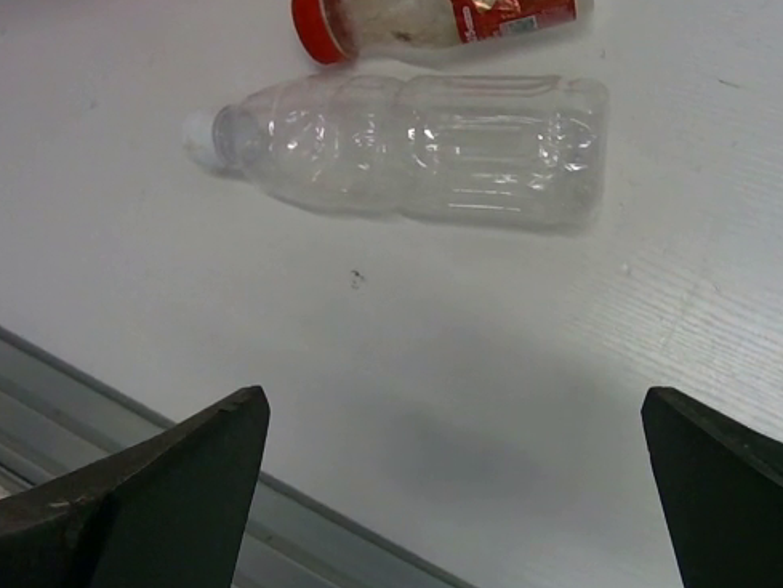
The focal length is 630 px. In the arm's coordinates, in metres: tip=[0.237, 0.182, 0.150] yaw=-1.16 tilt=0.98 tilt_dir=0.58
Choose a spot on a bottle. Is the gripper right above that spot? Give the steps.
Bottle: at (473, 151)
Where the gripper would land: (538, 391)
Error right in the image ≈ -0.023 m
Error up in the image ≈ 0.112 m
Image right, in the arm's axes = (cos(yaw), sin(yaw)) = (cos(-1.16), sin(-1.16)) = (0.399, -0.917)
Image up, in the arm's axes = (-sin(yaw), cos(yaw)) = (0.917, 0.399)
Move = error right × image right + error up × image up = -0.023 × (0.399, -0.917) + 0.112 × (0.917, 0.399) = (0.094, 0.066) m
New position = tip + move = (0.237, 0.182) + (0.094, 0.066) = (0.331, 0.248) m
Distance to move = √(0.094² + 0.066²) = 0.115 m
Lined up (within 0.02 m)? 0.115 ≥ 0.02, so no
